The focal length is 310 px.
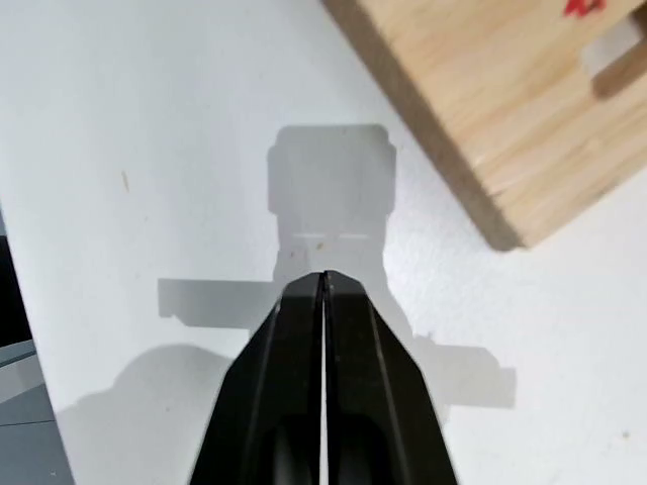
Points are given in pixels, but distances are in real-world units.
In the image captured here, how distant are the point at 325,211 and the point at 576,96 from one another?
0.084 metres

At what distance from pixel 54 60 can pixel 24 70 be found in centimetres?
1.6

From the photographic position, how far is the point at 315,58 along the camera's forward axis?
11.2cm

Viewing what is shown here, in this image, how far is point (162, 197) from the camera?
0.410 feet

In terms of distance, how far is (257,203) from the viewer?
12.1cm

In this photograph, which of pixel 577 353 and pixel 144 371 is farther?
pixel 144 371

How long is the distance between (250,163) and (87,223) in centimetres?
7.5

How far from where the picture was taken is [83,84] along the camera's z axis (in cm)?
12.4

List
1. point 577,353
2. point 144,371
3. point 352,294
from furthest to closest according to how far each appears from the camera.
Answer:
point 144,371, point 577,353, point 352,294

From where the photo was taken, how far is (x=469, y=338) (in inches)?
4.53

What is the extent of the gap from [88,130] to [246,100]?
0.224 feet

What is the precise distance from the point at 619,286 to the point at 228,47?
0.543 ft

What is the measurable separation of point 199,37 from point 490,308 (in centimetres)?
14.9

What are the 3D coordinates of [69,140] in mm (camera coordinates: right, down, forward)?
(-106, -50, 128)

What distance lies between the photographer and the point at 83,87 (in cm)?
12.5

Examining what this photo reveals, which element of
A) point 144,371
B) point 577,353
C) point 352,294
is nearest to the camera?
point 352,294

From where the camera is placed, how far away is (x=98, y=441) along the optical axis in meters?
0.139

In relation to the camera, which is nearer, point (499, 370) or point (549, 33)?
point (549, 33)

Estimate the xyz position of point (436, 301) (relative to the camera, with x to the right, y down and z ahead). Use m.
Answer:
(0.043, 0.015, 0.116)

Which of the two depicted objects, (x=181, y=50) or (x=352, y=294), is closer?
(x=352, y=294)

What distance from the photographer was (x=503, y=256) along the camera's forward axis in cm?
11.1

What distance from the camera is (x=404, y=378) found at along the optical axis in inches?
2.45

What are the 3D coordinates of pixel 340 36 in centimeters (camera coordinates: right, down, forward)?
(0.6, -8.1, 11.1)
